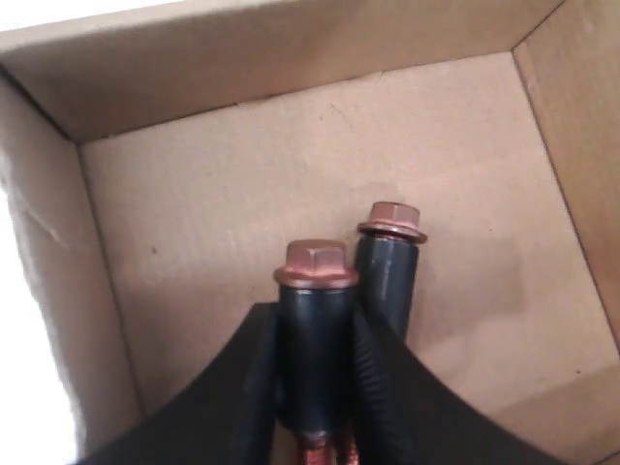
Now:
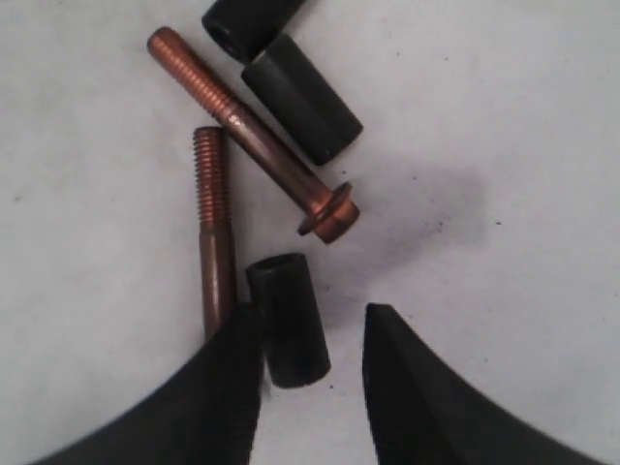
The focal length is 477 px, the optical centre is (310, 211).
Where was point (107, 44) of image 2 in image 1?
out of view
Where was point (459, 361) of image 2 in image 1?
out of view
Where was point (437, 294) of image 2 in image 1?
out of view
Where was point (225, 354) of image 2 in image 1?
on the gripper
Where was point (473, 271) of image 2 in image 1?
out of view
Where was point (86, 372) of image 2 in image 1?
out of view
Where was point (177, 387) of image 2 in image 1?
on the gripper
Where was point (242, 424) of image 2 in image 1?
on the gripper
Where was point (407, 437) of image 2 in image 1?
on the gripper
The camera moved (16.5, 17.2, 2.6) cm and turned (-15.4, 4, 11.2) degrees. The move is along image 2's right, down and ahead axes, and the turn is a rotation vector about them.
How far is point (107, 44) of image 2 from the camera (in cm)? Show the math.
In image 1: out of view, so can't triangulate
Estimated depth: about 13.6 cm
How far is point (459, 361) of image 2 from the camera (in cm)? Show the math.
In image 1: out of view, so can't triangulate
Estimated depth: about 15.0 cm
